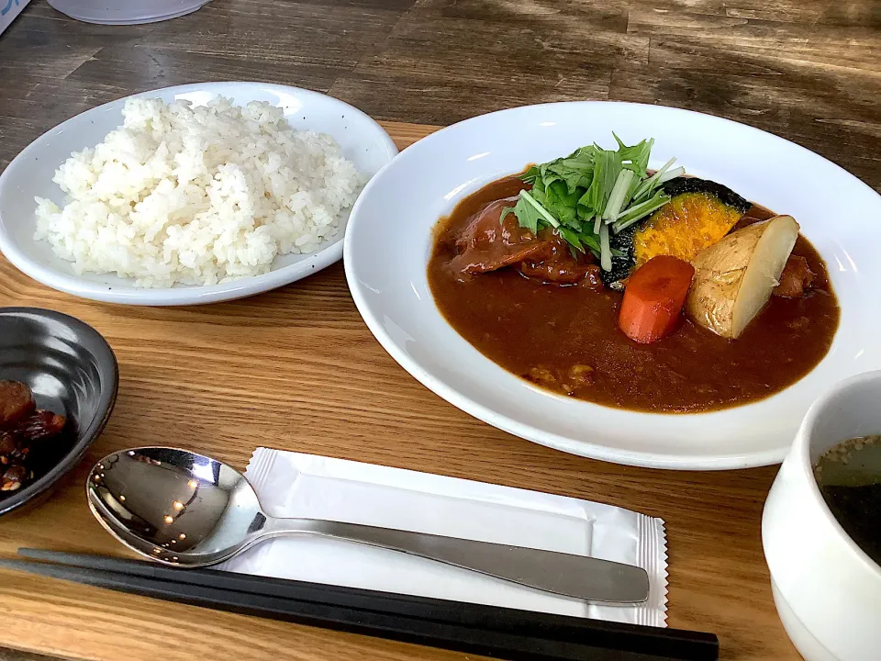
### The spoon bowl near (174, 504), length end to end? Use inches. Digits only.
2.2

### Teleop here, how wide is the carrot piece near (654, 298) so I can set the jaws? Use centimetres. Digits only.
2.2

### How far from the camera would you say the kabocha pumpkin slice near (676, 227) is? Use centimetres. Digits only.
40.6

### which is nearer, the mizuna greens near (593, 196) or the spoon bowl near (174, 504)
spoon bowl

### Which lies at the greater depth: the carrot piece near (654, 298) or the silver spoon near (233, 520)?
carrot piece

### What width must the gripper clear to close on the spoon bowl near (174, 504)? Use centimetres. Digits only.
3.5

